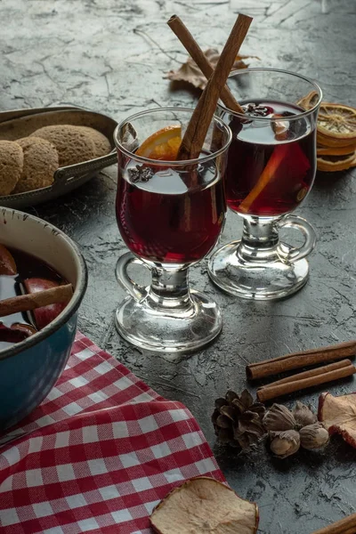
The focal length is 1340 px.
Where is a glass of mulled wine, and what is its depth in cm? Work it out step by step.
Position in the image: (167, 229)
Edge pixels: (167, 351), (169, 108)
Apparent span = √((169 − 167)² + (351 − 108)²) = 243 px
Actual span ≈ 15.4 cm
Distance = focal length × actual span / apparent span = 1340 × 15.4 / 243 = 84.9 cm
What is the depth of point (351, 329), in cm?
88.4
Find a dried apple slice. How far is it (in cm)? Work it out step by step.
Position in the image: (204, 510)
Edge pixels: (153, 510), (257, 511)
Apparent span = √((257 − 153)² + (511 − 510)²) = 104 px
Actual span ≈ 5.7 cm
Distance = focal length × actual span / apparent span = 1340 × 5.7 / 104 = 73.4 cm
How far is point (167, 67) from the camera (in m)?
1.231
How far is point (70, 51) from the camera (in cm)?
127.3
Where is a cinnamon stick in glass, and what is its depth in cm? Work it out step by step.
Position in the image: (213, 93)
Edge pixels: (184, 158), (245, 16)
Apparent span = √((245 − 184)² + (158 − 16)²) = 155 px
Actual span ≈ 9.4 cm
Distance = focal length × actual span / apparent span = 1340 × 9.4 / 155 = 81.3 cm
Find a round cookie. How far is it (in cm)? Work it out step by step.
Position in the image: (68, 142)
Edge pixels: (39, 128), (94, 156)
Apparent span = √((94 − 39)² + (156 − 128)²) = 62 px
Actual span ≈ 4.7 cm
Distance = focal length × actual span / apparent span = 1340 × 4.7 / 62 = 101.6 cm
